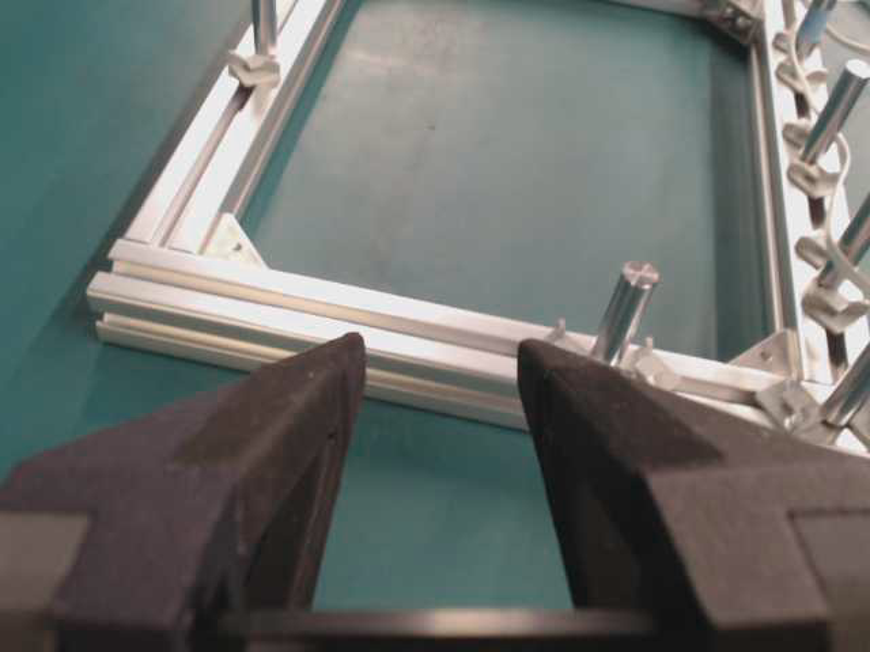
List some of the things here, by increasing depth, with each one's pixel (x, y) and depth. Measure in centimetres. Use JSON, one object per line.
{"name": "metal rod", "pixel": [638, 280], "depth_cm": 28.7}
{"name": "metal rod", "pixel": [853, 389], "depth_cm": 30.9}
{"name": "aluminum extrusion frame", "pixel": [165, 291], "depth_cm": 32.9}
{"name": "metal rod", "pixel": [854, 242], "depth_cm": 34.4}
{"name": "white cable", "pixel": [840, 262], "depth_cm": 35.1}
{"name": "metal rod", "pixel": [855, 75], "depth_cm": 37.5}

